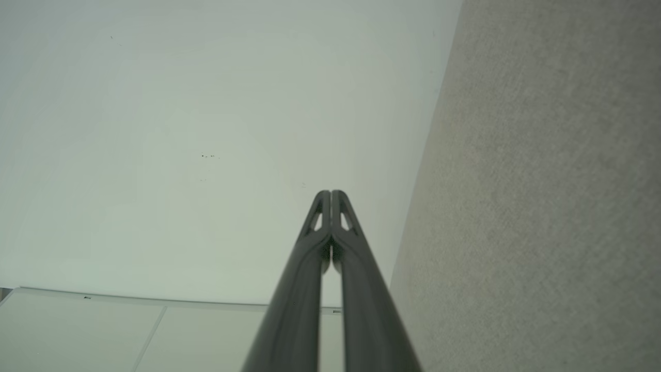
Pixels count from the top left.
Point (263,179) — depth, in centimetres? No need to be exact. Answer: Close to 65 centimetres.
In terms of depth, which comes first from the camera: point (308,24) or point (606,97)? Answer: Point (606,97), by the look of it.
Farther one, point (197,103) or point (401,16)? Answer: I'd go with point (197,103).
